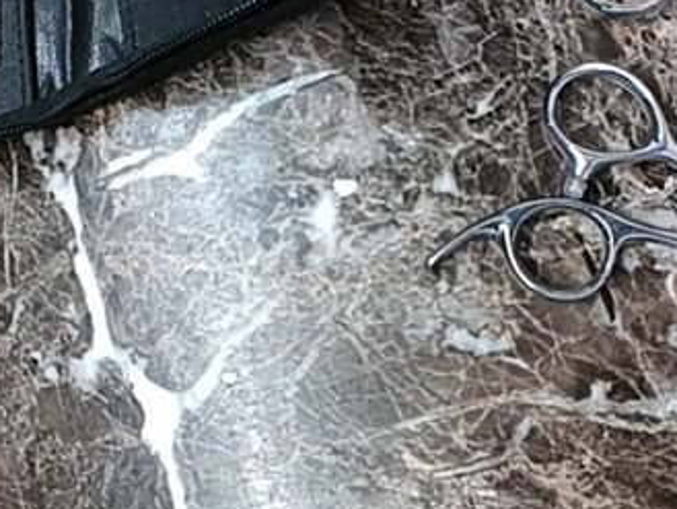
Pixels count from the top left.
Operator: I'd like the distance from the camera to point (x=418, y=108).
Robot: 17.1 cm.
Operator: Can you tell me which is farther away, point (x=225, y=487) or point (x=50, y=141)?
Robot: Point (x=50, y=141).
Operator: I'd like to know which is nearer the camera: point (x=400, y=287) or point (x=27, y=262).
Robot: Point (x=400, y=287).
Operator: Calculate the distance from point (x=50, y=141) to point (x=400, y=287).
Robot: 11.7 cm.
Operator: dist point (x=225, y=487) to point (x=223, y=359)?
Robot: 3.3 cm.
